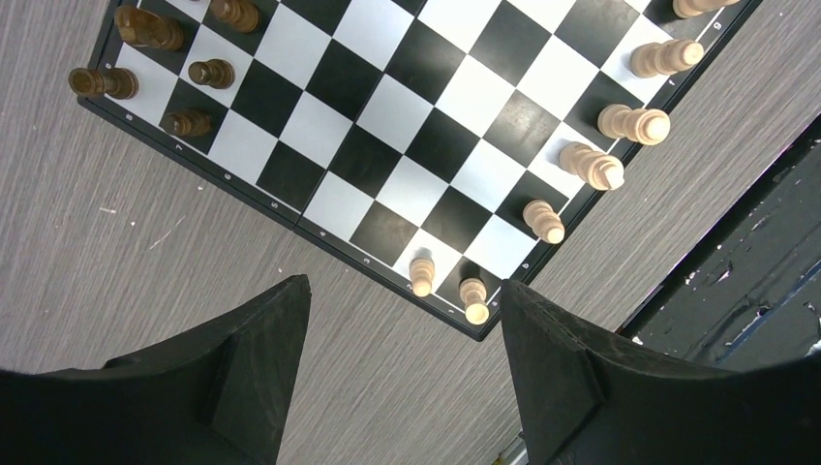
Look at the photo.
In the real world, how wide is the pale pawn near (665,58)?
1.4 cm
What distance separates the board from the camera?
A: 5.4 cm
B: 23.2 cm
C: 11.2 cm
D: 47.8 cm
B
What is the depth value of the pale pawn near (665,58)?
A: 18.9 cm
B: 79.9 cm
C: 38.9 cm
A
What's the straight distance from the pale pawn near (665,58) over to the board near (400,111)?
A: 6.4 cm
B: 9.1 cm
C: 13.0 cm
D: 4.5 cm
C
